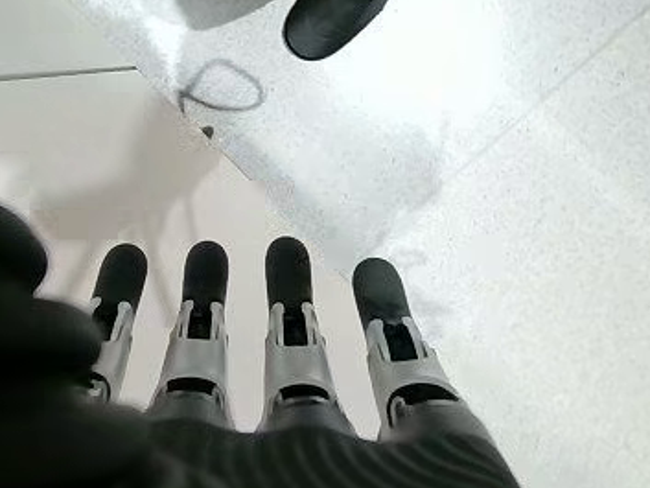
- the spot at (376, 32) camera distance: 51.4 cm.
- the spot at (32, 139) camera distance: 24.2 cm.
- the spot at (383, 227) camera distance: 57.3 cm.
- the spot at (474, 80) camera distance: 53.5 cm.
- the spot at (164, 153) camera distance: 36.1 cm.
